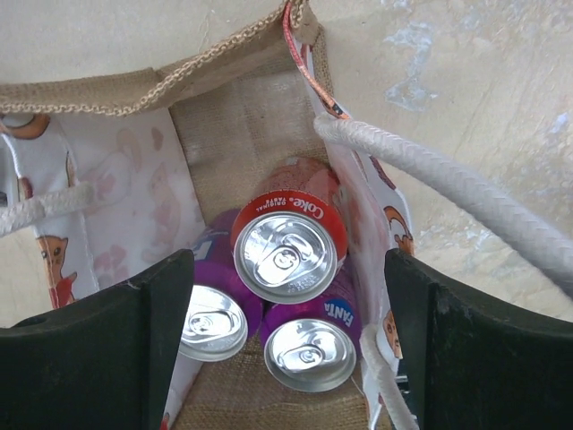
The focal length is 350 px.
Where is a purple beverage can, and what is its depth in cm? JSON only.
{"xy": [309, 338], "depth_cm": 20.2}
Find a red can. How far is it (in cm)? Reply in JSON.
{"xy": [289, 241], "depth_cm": 17.9}
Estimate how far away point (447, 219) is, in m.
0.29
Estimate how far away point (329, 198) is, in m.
0.20
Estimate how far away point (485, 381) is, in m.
0.07
